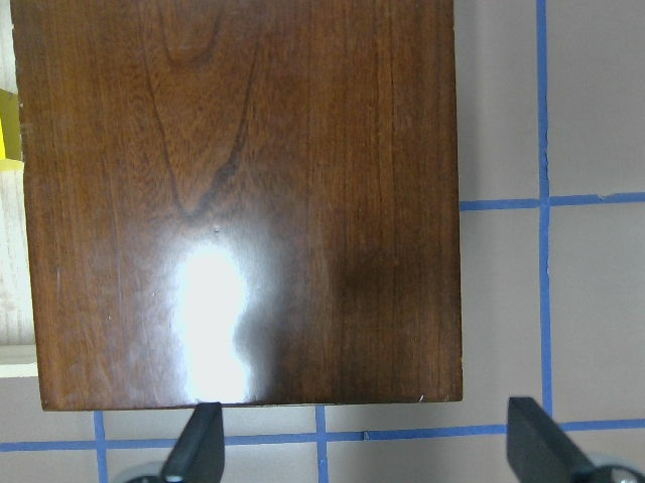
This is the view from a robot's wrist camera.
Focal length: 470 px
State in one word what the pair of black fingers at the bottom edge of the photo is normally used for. Gripping
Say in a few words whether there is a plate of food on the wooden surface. No, there isn't.
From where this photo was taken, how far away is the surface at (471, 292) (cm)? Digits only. 49.5
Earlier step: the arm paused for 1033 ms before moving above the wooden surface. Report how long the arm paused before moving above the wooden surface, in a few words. 1033 ms
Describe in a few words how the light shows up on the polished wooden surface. Bright white glare
